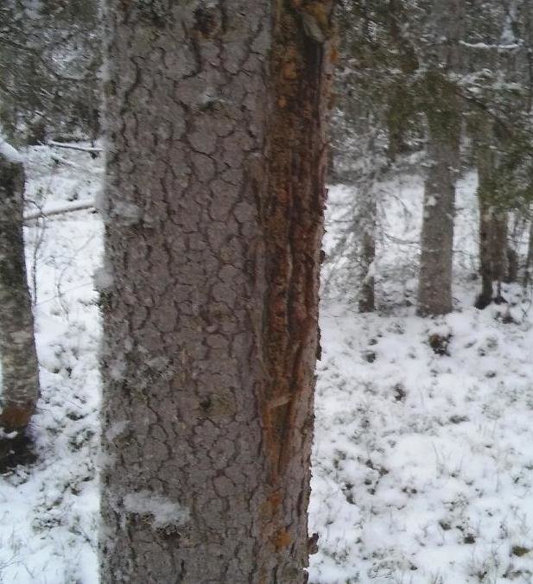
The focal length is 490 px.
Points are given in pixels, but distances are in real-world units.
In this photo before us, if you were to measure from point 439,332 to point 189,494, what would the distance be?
743 centimetres

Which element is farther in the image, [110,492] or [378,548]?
[378,548]

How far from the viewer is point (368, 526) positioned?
468 centimetres

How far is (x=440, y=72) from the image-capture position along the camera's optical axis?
356 cm

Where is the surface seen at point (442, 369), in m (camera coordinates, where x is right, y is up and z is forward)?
(2.69, -1.18, 7.54)

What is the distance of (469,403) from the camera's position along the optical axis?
6.67m

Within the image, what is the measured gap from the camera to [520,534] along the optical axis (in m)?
4.47

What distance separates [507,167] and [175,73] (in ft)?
11.1

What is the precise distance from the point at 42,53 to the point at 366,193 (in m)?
5.14

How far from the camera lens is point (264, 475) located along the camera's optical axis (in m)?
1.36

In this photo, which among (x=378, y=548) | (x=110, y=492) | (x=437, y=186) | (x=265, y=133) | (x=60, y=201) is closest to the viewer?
(x=265, y=133)

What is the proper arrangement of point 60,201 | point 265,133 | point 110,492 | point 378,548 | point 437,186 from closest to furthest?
1. point 265,133
2. point 110,492
3. point 378,548
4. point 437,186
5. point 60,201

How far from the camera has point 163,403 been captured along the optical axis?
4.23 ft

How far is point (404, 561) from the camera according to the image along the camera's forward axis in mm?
4262

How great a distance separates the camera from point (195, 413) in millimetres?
1283

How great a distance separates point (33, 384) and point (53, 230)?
22.6 ft

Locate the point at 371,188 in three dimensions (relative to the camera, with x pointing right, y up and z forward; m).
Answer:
(1.72, 1.70, 8.14)

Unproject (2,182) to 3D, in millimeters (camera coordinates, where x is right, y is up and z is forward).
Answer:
(-2284, 944, 4270)

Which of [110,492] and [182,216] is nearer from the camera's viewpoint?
[182,216]

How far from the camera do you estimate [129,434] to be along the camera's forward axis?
4.40ft

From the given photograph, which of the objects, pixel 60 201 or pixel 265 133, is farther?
pixel 60 201

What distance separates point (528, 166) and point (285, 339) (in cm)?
334

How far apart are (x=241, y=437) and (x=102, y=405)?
435mm
